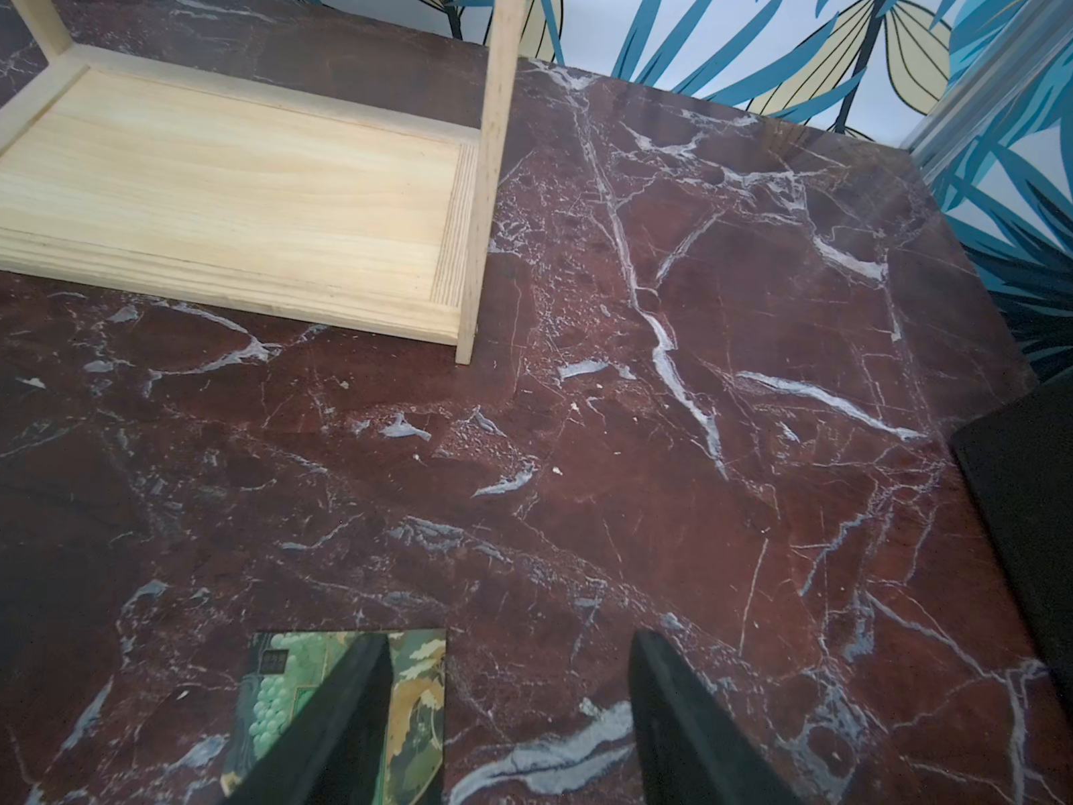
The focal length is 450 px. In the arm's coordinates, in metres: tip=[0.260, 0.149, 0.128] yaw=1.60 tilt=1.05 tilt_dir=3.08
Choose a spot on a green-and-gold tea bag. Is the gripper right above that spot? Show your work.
Green-and-gold tea bag: at (271, 698)
Where the gripper would land: (467, 685)
Gap right in the image ≈ -0.077 m
Gap up in the image ≈ -0.006 m
Image right, in the arm's axes = (cos(yaw), sin(yaw)) = (cos(1.60), sin(1.60)) = (-0.029, 1.000)
Image up, in the arm's axes = (-sin(yaw), cos(yaw)) = (-1.000, -0.029)
Move = gap right × image right + gap up × image up = -0.077 × (-0.029, 1.000) + (-0.006) × (-1.000, -0.029) = (0.008, -0.077) m
New position = tip + move = (0.260, 0.149) + (0.008, -0.077) = (0.268, 0.072) m
Length of the move = √(0.008² + (-0.077)²) = 0.077 m
Lined up (within 0.02 m)? 0.077 ≥ 0.02, so no
